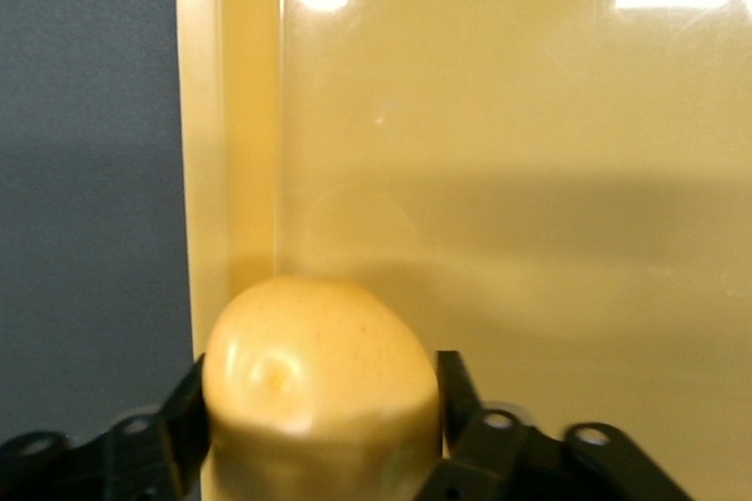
The yellow-orange potato at (319, 372) lies roughly 4.9 cm from the fingertips.
